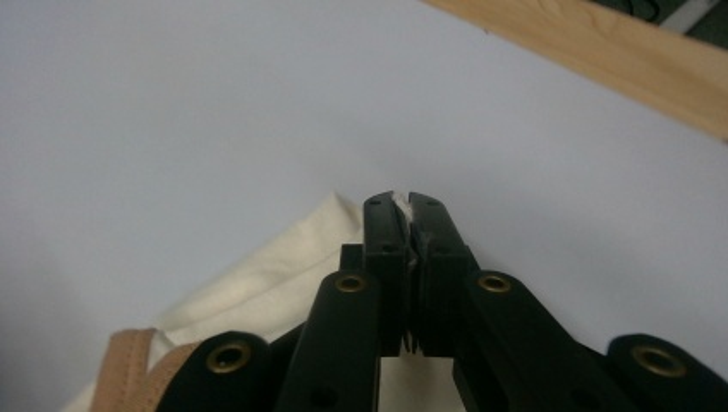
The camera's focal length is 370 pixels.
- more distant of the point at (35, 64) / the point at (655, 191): the point at (35, 64)
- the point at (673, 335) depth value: 12.8 cm
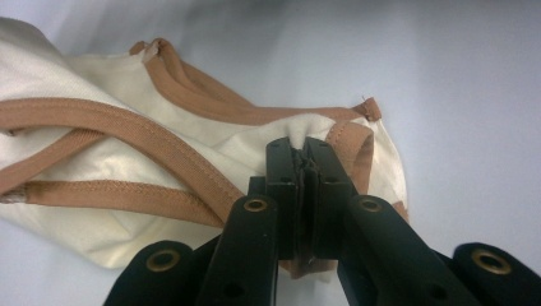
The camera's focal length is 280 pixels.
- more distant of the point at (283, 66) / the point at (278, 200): the point at (283, 66)
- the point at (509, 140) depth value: 13.1 cm
